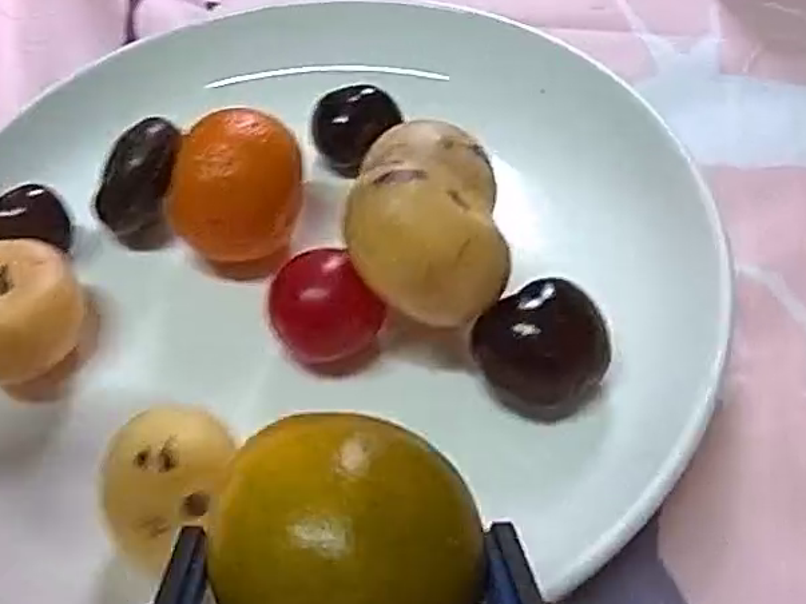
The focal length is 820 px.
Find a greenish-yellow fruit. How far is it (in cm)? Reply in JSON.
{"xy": [348, 552], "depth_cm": 9.9}
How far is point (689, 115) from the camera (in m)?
0.283
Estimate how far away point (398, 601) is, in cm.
9.9
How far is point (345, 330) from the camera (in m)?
0.217
